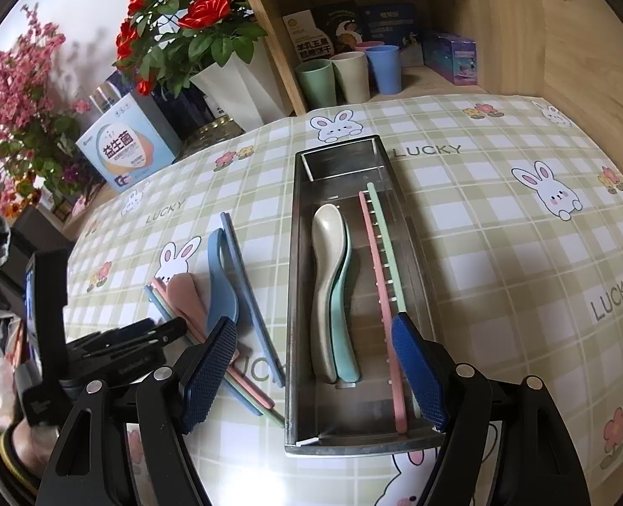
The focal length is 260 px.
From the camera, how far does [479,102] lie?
0.336 m

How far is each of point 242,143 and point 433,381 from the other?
474 mm

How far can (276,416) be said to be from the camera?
0.545ft

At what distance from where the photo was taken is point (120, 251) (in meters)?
0.374

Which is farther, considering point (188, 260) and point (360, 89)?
point (360, 89)

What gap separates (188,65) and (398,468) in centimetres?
57.5

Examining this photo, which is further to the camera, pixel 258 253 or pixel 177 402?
pixel 258 253

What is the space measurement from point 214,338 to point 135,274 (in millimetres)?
313

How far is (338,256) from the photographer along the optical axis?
0.671ft

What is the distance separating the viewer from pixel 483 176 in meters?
0.238

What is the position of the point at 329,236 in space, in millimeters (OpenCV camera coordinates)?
(15, -14, 219)

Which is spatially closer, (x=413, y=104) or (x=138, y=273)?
(x=138, y=273)

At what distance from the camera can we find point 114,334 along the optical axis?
18.6 cm

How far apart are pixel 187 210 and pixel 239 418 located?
0.996 feet

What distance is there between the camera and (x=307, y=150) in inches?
11.01

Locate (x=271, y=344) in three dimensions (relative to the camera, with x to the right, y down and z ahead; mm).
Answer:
(-33, 75, 203)

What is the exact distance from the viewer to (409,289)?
194mm

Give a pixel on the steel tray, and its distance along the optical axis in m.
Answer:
[293, 313], 0.169 m
